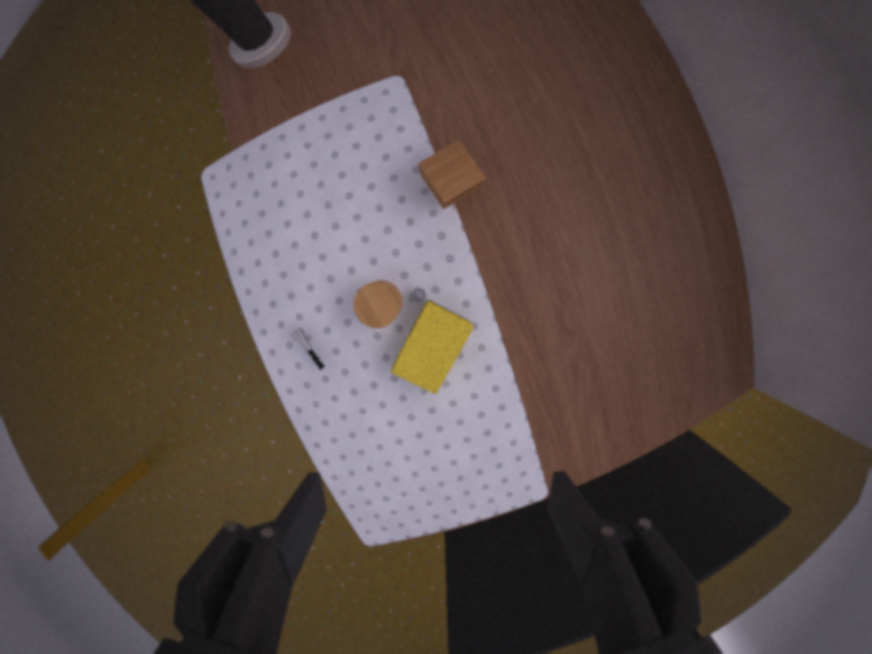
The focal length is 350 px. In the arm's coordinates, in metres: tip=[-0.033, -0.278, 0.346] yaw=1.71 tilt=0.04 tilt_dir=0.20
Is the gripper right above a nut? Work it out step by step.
Nut: pixel (421, 290)
Spot straight below the gripper: (435, 350)
Error right in the image ≈ -0.016 m
Error up in the image ≈ 0.064 m
Image right, in the arm's axes = (cos(yaw), sin(yaw)) = (cos(1.71), sin(1.71)) = (-0.139, 0.990)
Image up, in the arm's axes = (-sin(yaw), cos(yaw)) = (-0.990, -0.139)
Move = error right · image right + error up · image up = -0.016 · (-0.139, 0.990) + 0.064 · (-0.990, -0.139) = (-0.061, -0.025) m
Goal = tip + move = (-0.033, -0.278) + (-0.061, -0.025) = (-0.094, -0.303) m
Length of the move = √((-0.061)² + (-0.025)²) = 0.066 m
Lined up (within 0.02 m)? 0.066 ≥ 0.02, so no
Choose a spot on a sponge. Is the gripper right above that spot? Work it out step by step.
Sponge: pixel (432, 346)
Spot straight below the gripper: (435, 350)
Error right in the image ≈ -0.003 m
Error up in the image ≈ 0.005 m
Image right, in the arm's axes = (cos(yaw), sin(yaw)) = (cos(1.71), sin(1.71)) = (-0.139, 0.990)
Image up, in the arm's axes = (-sin(yaw), cos(yaw)) = (-0.990, -0.139)
Move = error right · image right + error up · image up = -0.003 · (-0.139, 0.990) + 0.005 · (-0.990, -0.139) = (-0.005, -0.004) m
Goal = tip + move = (-0.033, -0.278) + (-0.005, -0.004) = (-0.038, -0.282) m
Length of the move = √((-0.005)² + (-0.004)²) = 0.006 m
Lined up (within 0.02 m)? 0.006 < 0.02, so yes
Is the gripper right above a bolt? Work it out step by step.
Bolt: pixel (308, 348)
Spot straight below the gripper: (435, 350)
Error right in the image ≈ -0.154 m
Error up in the image ≈ -0.002 m
Image right, in the arm's axes = (cos(yaw), sin(yaw)) = (cos(1.71), sin(1.71)) = (-0.139, 0.990)
Image up, in the arm's axes = (-sin(yaw), cos(yaw)) = (-0.990, -0.139)
Move = error right · image right + error up · image up = -0.154 · (-0.139, 0.990) + (-0.002) · (-0.990, -0.139) = (0.023, -0.152) m
Goal = tip + move = (-0.033, -0.278) + (0.023, -0.152) = (-0.010, -0.430) m
Length of the move = √(0.023² + (-0.152)²) = 0.154 m
Lined up (within 0.02 m)? 0.154 ≥ 0.02, so no
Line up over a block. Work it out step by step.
Block: pixel (451, 173)
Spot straight below the gripper: (435, 350)
Error right in the image ≈ 0.017 m
Error up in the image ≈ 0.187 m
Image right, in the arm's axes = (cos(yaw), sin(yaw)) = (cos(1.71), sin(1.71)) = (-0.139, 0.990)
Image up, in the arm's axes = (-sin(yaw), cos(yaw)) = (-0.990, -0.139)
Move = error right · image right + error up · image up = 0.017 · (-0.139, 0.990) + 0.187 · (-0.990, -0.139) = (-0.187, -0.009) m
Goal = tip + move = (-0.033, -0.278) + (-0.187, -0.009) = (-0.220, -0.287) m
Length of the move = √((-0.187)² + (-0.009)²) = 0.187 m
Already lined up (within 0.02 m)? 0.187 ≥ 0.02, so no
